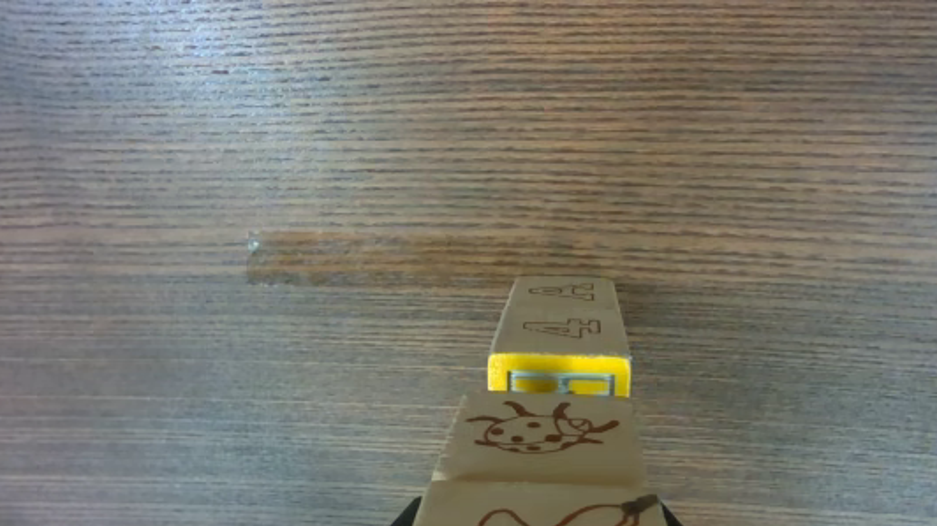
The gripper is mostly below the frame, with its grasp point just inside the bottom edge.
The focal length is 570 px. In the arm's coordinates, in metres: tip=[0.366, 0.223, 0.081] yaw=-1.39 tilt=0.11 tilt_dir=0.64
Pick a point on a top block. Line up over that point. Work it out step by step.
Top block: at (562, 350)
Where the gripper would land: (554, 331)
Error right in the image ~ 0.003 m
Error up in the image ~ 0.019 m (measured in the arm's xy plane; from this camera angle, the point appears below the landing spot)
Image right, in the arm's axes = (cos(yaw), sin(yaw)) = (cos(-1.39), sin(-1.39)) = (0.180, -0.984)
Image up, in the arm's axes = (-sin(yaw), cos(yaw)) = (0.984, 0.180)
Move = error right * image right + error up * image up = 0.003 * (0.180, -0.984) + 0.019 * (0.984, 0.180) = (0.019, 0.000) m
Target = tip + move = (0.366, 0.223) + (0.019, 0.000) = (0.385, 0.223) m
Distance to move = sqrt(0.019**2 + 0.000**2) = 0.019 m
Lined up before the move (within 0.02 m)? 0.019 < 0.02, so yes
